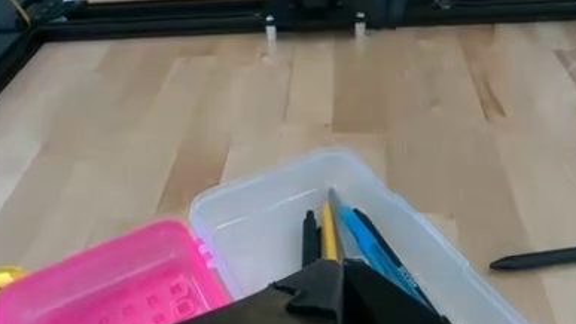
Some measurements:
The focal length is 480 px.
Q: How far off is the yellow pencil @ (328, 231) from point (27, 109)?
A: 377 millimeters
Q: Estimate the camera's range to the yellow pencil @ (328, 231).
A: 342 millimeters
Q: Who's closer to the camera, point (75, 27) or point (329, 101)?
A: point (329, 101)
Q: Give me the direct distance from point (369, 69) to point (494, 64).
A: 129 millimeters
Q: Next: depth of point (27, 109) minus depth of point (250, 147).
A: 82 millimeters
Q: Any idea how far point (441, 49) is from point (75, 27)?
A: 463 millimeters
